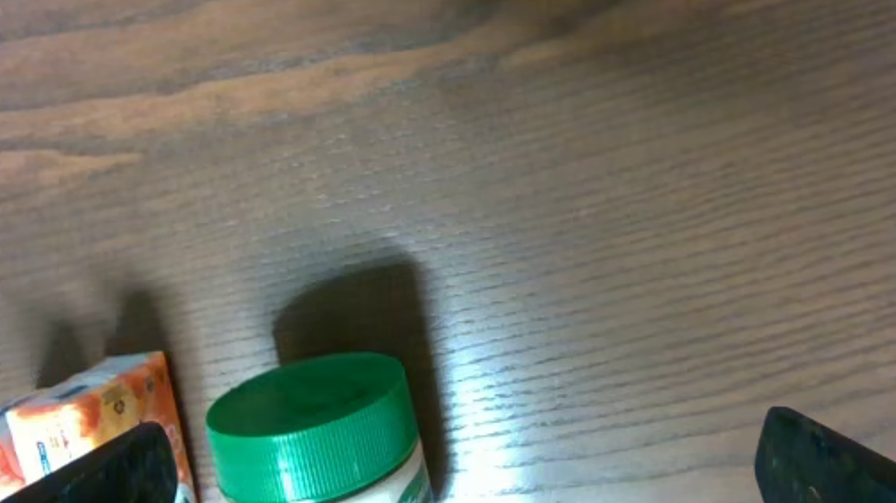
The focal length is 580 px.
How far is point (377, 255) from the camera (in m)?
0.21
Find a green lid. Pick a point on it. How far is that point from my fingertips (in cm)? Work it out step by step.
Where the fingertips would meet: at (452, 468), depth ~ 9.5 cm
Green lid: at (313, 430), depth ~ 16.2 cm
Forward = object depth - fingertip depth = 16.2 - 9.5 = 6.7 cm
Right of the fingertips ~ -3.9 cm
Down from the fingertips ~ 1.4 cm
Straight-line distance = sqrt(forward**2 + right**2 + down**2) = sqrt(6.7**2 + (-3.9)**2 + 1.4**2) = 7.9 cm
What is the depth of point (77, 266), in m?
0.23
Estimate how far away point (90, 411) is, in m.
0.19
